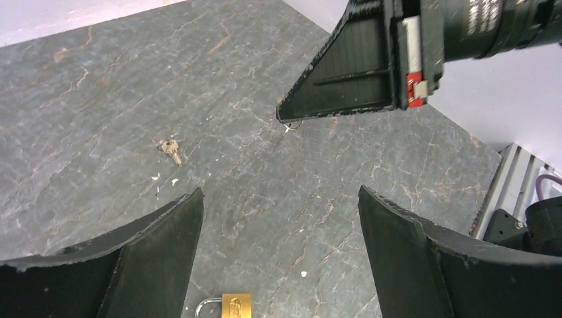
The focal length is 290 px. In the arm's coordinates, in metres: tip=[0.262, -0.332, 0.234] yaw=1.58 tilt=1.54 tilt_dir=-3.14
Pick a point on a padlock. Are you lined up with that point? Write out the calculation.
Padlock: at (236, 301)
Spot straight below the gripper: (243, 292)
Error right in the image: about -0.007 m
Error up in the image: about -0.010 m
Image right, in the arm's axes = (cos(yaw), sin(yaw)) = (cos(1.58), sin(1.58)) = (-0.009, 1.000)
Image up, in the arm's axes = (-sin(yaw), cos(yaw)) = (-1.000, -0.009)
Move = error right * image right + error up * image up = -0.007 * (-0.009, 1.000) + (-0.010) * (-1.000, -0.009) = (0.010, -0.007) m
Target = tip + move = (0.262, -0.332) + (0.010, -0.007) = (0.272, -0.339) m
Length of the move = sqrt(0.010^2 + (-0.007)^2) = 0.012 m
Lined up (within 0.02 m)? 0.012 < 0.02, so yes
